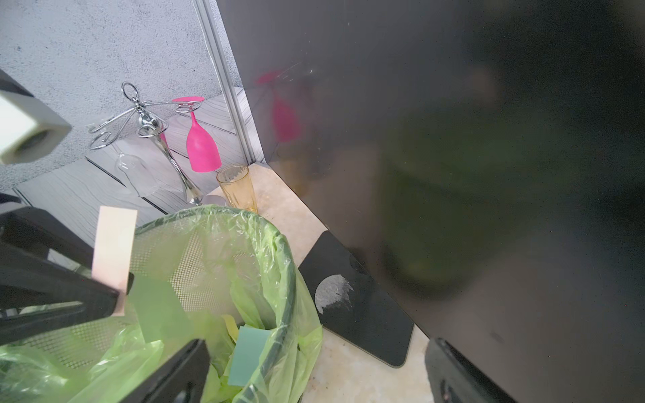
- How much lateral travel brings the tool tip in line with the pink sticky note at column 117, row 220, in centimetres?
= 15.2 left
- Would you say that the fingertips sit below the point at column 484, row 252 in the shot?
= yes
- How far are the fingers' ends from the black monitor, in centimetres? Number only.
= 11.9
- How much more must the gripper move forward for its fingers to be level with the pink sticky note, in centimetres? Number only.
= 8.4
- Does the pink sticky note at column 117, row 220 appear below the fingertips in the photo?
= no
